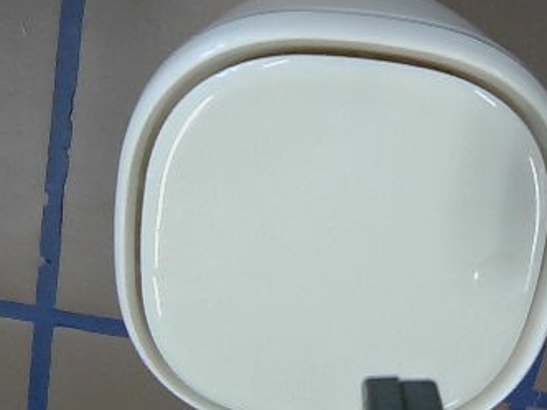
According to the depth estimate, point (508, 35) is 32 centimetres from the camera.
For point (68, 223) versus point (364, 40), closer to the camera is point (364, 40).
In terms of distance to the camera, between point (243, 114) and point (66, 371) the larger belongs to point (66, 371).
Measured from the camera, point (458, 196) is 20 centimetres away.
